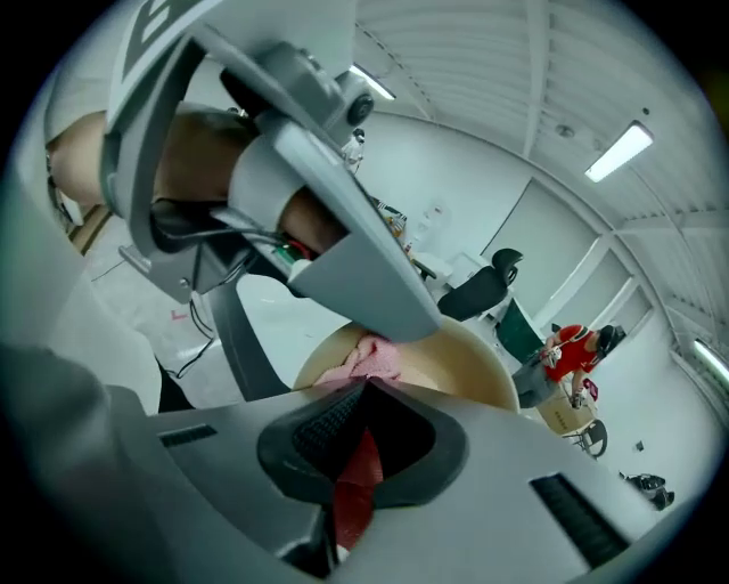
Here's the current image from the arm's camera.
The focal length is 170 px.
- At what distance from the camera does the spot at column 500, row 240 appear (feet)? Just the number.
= 8.6
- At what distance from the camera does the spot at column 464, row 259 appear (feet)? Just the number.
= 8.7
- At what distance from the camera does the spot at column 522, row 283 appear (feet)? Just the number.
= 8.3
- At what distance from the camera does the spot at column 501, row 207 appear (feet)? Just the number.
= 7.8
